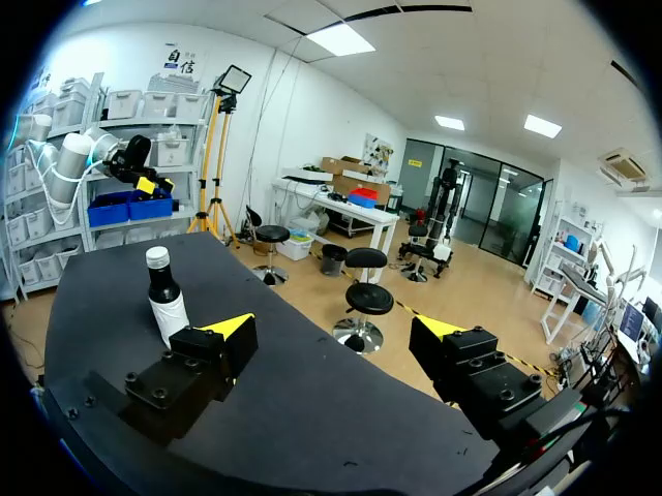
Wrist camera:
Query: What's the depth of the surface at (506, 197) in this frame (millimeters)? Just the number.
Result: 3719
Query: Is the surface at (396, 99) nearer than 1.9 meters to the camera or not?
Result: no
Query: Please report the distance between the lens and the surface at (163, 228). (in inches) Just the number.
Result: 62.8
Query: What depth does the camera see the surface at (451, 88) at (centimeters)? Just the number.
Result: 209.8
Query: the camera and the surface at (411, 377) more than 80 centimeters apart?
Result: yes
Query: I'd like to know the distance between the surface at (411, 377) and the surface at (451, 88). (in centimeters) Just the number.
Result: 333.4
